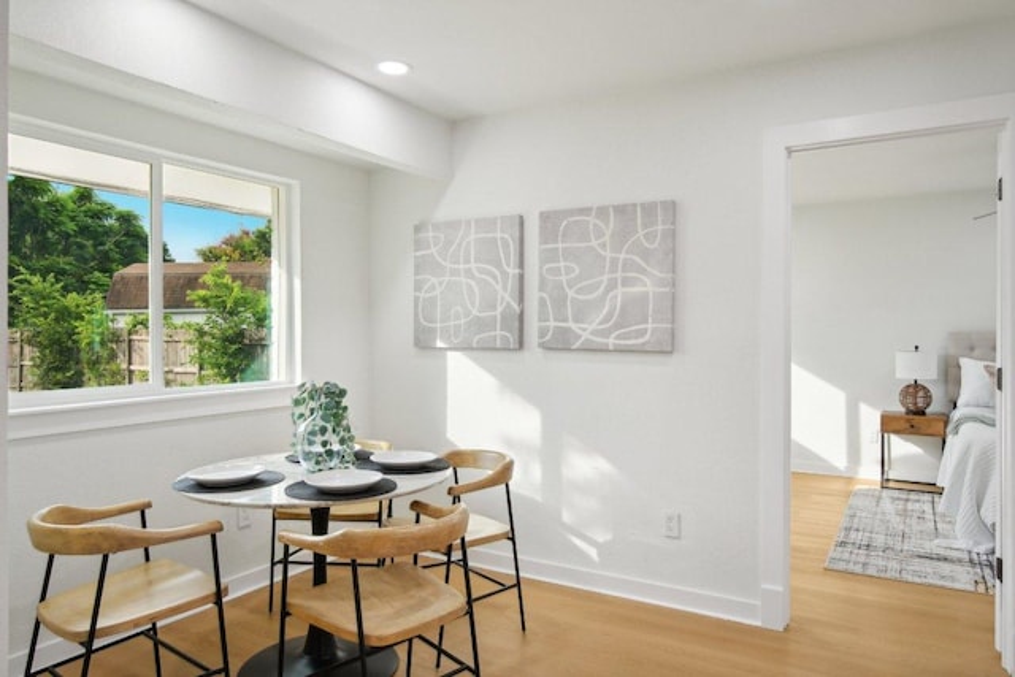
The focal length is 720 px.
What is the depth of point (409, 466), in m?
2.85
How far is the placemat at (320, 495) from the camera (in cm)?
240.4
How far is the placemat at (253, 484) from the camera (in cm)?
248.8
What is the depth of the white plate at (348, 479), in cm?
250.4
